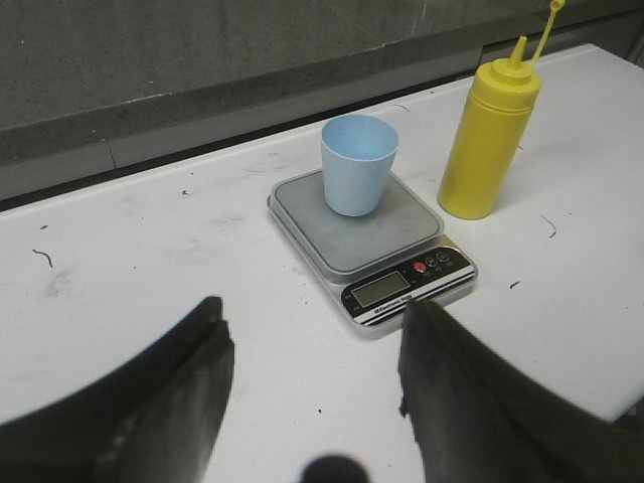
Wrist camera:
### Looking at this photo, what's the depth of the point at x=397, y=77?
The depth is 29.1 in.

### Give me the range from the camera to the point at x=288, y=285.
Looks like 19.1 in.

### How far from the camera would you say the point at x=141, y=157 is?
23.4 in from the camera.

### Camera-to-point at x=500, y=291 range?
Approximately 19.4 in.

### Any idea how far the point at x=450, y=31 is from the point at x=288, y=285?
Looks like 18.3 in.

